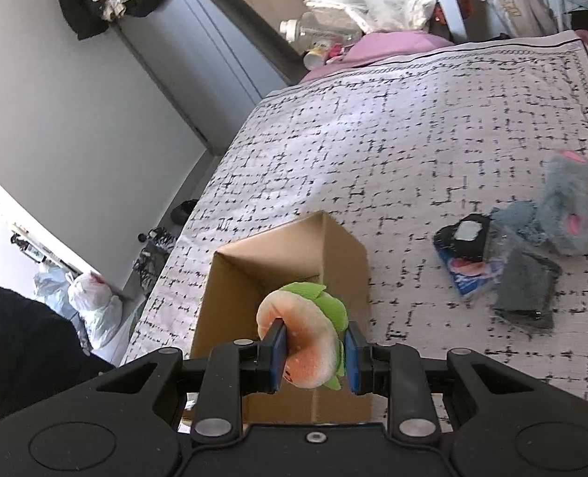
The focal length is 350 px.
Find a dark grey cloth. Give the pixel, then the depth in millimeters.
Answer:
(528, 290), 240 millimeters

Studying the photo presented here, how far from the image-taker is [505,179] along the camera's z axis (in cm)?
34.0

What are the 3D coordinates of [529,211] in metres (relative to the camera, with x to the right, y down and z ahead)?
(0.229, -0.027, 0.283)

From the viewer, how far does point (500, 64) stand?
470mm

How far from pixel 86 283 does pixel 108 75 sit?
934 millimetres

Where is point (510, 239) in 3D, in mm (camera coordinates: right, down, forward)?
(189, 0, 263)

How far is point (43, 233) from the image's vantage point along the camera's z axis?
116.6 centimetres

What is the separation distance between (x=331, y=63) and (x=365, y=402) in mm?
789

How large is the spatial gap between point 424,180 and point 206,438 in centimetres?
40.3

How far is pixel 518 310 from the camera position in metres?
0.236

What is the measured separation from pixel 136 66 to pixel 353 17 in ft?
3.913

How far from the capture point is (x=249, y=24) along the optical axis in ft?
2.643

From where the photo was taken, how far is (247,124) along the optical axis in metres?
0.770

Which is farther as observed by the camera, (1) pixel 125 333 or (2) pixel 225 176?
(1) pixel 125 333

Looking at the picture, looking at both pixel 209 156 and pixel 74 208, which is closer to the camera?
pixel 74 208

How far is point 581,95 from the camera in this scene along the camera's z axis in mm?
359

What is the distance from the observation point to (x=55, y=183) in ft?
3.772
